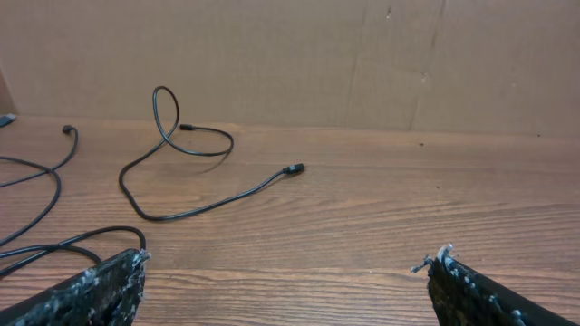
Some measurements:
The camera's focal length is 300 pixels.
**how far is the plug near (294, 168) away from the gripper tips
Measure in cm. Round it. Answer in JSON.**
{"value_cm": 36}

